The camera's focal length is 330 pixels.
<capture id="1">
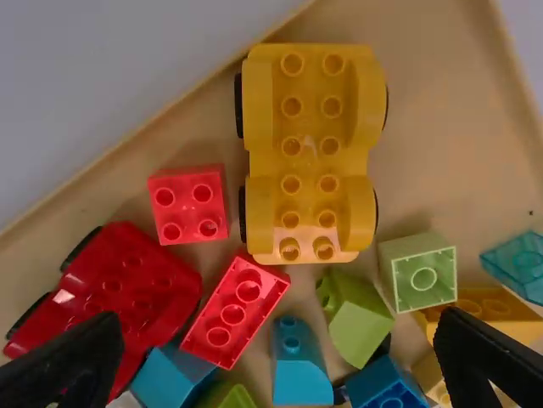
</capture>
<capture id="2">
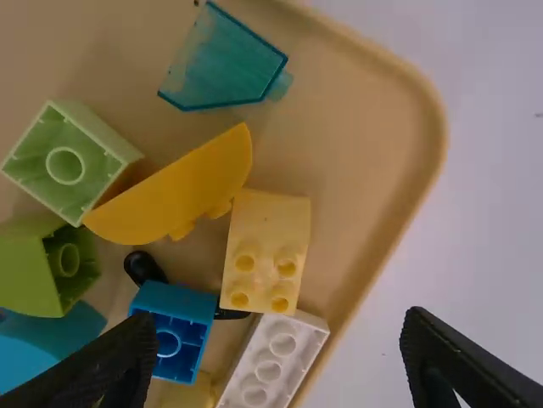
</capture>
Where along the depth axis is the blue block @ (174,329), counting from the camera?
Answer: 13.1 cm
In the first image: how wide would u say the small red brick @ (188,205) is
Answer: 3.4 cm
